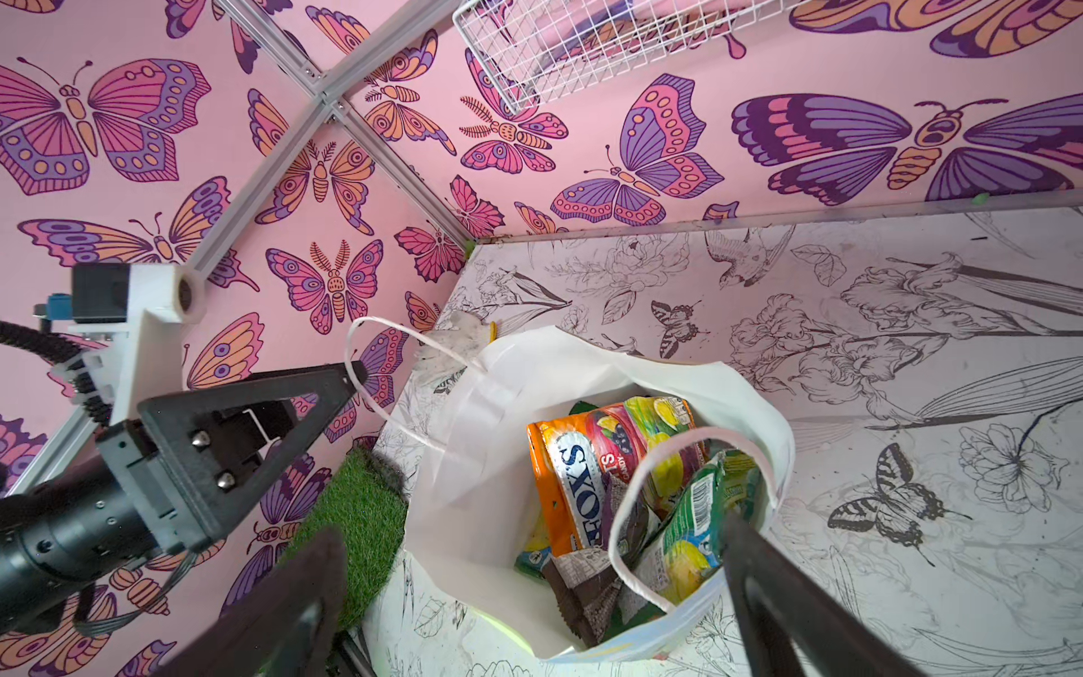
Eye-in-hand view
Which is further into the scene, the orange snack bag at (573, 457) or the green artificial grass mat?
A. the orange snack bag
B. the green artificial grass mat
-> B.
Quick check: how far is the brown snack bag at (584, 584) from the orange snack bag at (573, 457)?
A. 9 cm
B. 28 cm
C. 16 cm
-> A.
